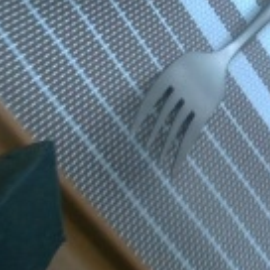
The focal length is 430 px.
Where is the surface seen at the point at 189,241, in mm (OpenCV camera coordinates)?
(19, 36, 143)

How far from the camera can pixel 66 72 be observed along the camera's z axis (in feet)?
0.44

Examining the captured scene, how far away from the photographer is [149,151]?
0.14 metres

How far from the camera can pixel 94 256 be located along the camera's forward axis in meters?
0.12

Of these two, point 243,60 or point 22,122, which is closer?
point 22,122

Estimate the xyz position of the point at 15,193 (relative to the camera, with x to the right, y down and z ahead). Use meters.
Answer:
(-0.020, 0.010, 0.076)

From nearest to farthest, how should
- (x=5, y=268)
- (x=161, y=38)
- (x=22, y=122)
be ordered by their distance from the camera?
(x=5, y=268)
(x=22, y=122)
(x=161, y=38)

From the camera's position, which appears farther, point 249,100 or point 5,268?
point 249,100

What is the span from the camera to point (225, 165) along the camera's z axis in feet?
0.50

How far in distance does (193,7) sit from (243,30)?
23 mm

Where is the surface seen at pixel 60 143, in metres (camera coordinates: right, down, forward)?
(-0.021, 0.003, 0.131)

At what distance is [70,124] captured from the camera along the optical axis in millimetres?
133

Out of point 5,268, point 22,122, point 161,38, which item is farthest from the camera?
point 161,38

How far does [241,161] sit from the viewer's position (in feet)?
0.52

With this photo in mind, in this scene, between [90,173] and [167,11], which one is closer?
[90,173]

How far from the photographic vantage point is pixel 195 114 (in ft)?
0.50

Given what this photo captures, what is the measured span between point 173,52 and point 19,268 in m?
0.10

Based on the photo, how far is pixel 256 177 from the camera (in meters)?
0.16

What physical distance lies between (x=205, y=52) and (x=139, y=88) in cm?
3.1

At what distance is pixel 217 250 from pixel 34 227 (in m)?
0.08

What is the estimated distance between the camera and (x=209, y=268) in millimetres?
144

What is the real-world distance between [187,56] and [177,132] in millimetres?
28
